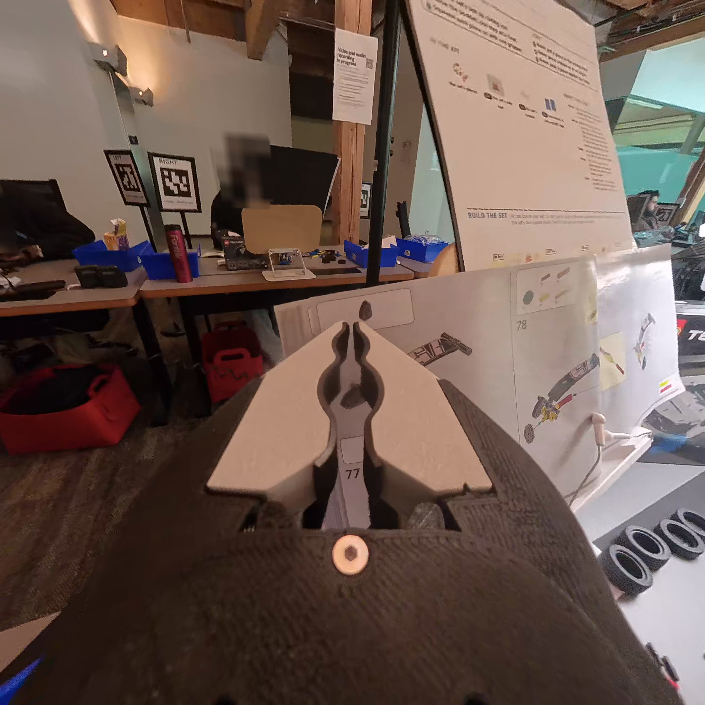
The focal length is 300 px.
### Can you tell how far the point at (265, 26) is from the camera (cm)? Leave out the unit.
390.4

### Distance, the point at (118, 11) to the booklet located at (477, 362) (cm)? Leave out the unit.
703.7

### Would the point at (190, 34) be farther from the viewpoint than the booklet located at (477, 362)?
yep

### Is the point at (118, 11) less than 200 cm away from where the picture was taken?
nope

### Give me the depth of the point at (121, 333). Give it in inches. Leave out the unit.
90.8

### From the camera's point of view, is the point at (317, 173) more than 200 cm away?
nope

